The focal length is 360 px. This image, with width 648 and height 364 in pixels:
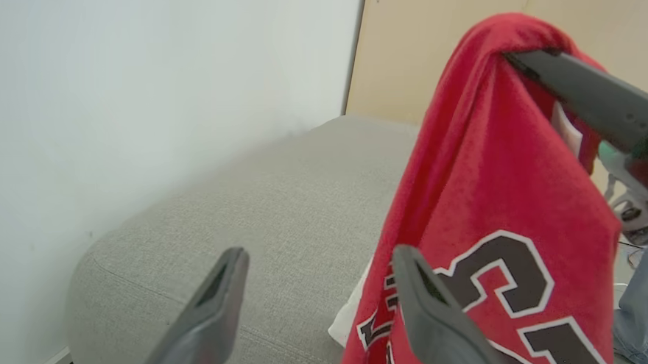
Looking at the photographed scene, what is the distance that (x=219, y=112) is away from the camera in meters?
0.83

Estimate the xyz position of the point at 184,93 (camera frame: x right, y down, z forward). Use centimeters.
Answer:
(-27.1, -17.0, 71.1)

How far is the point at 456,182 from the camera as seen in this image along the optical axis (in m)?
0.18

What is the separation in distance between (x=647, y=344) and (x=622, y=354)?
95 mm

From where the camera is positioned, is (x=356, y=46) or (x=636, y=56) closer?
(x=636, y=56)

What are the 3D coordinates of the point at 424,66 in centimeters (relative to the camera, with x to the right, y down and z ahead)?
(38.0, -43.6, 144.7)

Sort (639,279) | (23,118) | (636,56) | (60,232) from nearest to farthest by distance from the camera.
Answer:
(23,118), (60,232), (639,279), (636,56)

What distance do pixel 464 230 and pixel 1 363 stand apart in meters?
0.65

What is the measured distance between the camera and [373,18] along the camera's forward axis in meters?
1.50

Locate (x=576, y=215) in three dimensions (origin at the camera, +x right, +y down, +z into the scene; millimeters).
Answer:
(110, 15, 158)

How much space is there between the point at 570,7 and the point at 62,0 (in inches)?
58.71

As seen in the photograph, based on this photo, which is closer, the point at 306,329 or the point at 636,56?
the point at 306,329

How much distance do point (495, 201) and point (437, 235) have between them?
3.2 cm

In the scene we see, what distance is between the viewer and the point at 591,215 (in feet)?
0.51

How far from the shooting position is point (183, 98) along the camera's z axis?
71.4 centimetres

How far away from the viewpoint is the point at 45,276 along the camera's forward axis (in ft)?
1.67

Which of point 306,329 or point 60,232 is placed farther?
point 60,232

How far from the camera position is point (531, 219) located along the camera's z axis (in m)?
0.17

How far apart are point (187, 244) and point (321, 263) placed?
0.17m

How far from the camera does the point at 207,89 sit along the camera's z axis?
77.1cm

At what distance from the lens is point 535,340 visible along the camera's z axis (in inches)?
6.66

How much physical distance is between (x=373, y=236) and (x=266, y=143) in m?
0.67

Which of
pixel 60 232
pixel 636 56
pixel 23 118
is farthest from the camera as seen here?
pixel 636 56
